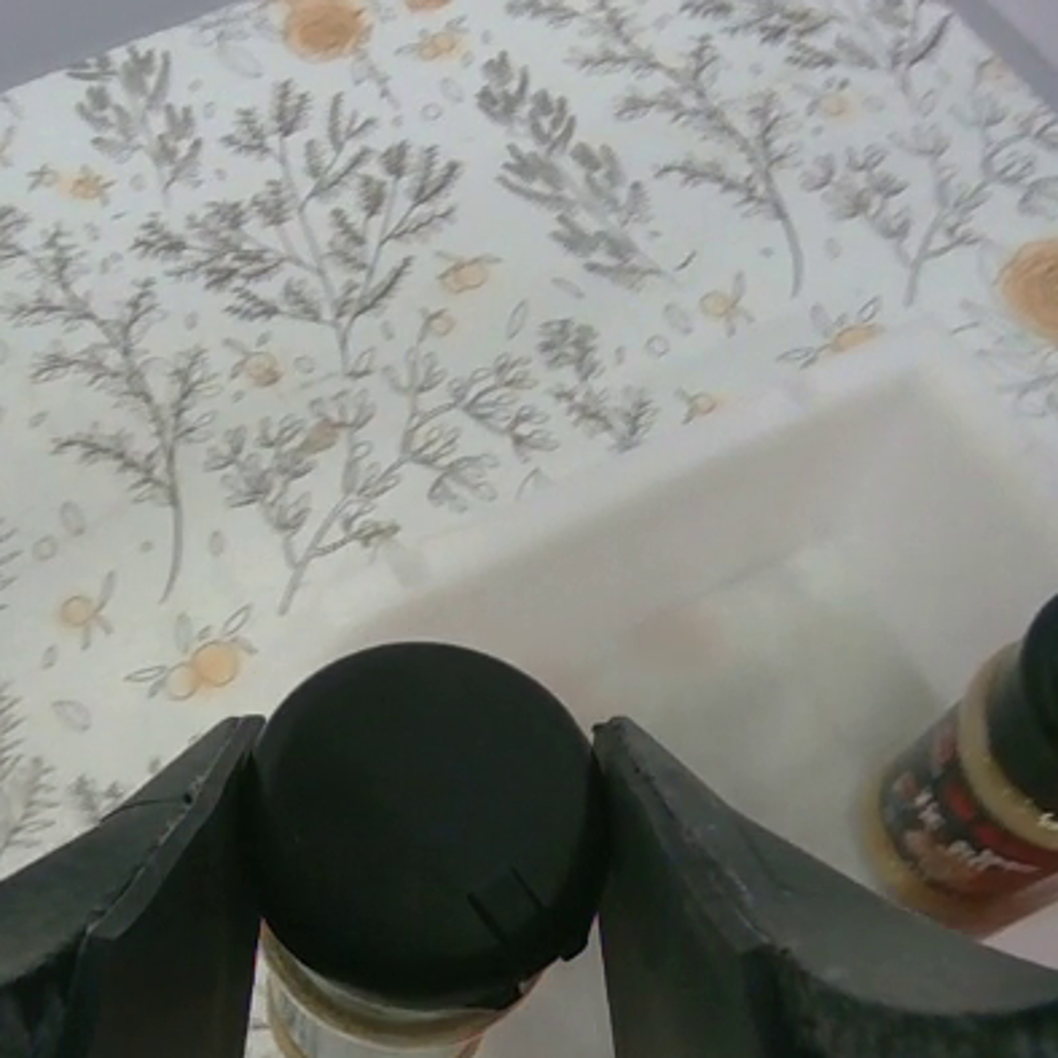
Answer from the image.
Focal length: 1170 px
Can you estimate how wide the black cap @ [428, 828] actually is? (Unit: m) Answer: Roughly 0.037 m
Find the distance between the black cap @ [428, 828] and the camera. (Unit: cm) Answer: Roughly 12.2 cm
